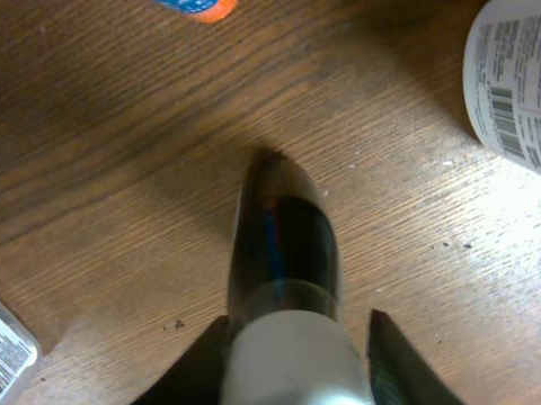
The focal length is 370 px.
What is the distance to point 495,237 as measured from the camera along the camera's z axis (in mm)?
172

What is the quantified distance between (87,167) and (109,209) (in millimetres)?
21

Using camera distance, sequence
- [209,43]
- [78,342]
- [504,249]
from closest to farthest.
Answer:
[209,43]
[504,249]
[78,342]

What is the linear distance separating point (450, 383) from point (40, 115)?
252 mm

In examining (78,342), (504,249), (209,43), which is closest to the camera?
(209,43)

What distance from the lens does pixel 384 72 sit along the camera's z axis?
146 millimetres

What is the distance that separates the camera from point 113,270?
182 millimetres

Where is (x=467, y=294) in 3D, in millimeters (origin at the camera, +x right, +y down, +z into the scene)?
(102, 48, 185)

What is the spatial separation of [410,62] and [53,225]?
17.4cm

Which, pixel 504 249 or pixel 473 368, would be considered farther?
pixel 473 368

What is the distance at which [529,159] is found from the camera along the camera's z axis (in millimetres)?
117

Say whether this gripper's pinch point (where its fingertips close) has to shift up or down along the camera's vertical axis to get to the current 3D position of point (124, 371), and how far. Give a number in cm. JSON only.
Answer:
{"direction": "down", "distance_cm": 6.0}

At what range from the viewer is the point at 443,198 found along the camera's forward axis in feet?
0.54

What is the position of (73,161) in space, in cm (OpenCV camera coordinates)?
(-8.6, -1.8, 16.2)

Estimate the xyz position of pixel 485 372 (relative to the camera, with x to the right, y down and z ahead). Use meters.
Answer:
(0.124, 0.099, 0.205)

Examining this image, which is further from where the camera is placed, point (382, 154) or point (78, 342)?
point (78, 342)

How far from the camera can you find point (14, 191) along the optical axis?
0.552 feet

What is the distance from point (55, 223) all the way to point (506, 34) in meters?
0.20

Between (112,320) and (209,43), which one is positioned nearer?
(209,43)

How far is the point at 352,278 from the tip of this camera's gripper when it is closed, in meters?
0.10

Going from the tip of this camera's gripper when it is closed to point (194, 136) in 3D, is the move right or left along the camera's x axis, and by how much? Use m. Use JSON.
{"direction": "left", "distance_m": 0.036}

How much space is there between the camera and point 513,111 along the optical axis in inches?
4.45

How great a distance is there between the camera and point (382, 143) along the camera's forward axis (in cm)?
15.7

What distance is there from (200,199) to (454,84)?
4.72 inches

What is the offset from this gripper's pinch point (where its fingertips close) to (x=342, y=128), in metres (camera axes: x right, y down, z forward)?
(0.027, -0.066, 0.060)

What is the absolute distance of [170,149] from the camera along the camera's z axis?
159 millimetres
